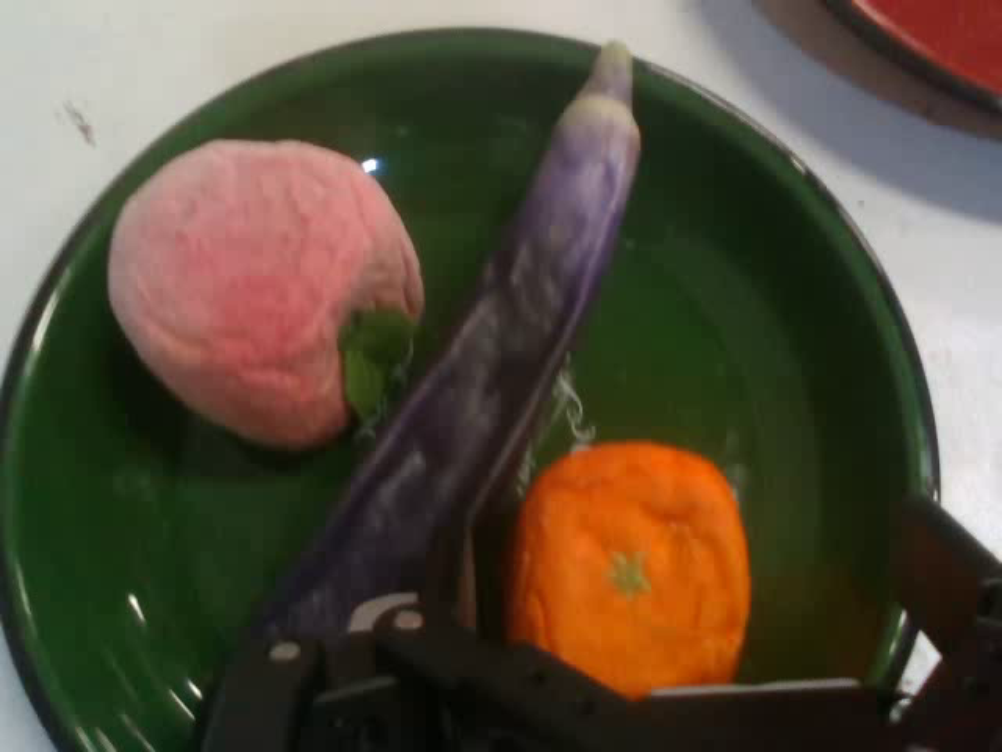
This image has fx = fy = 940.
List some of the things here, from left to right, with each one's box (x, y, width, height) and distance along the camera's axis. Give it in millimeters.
- green plate: [0, 30, 938, 722]; 255 mm
- pink peach: [108, 141, 316, 307]; 202 mm
- purple eggplant: [254, 42, 386, 597]; 211 mm

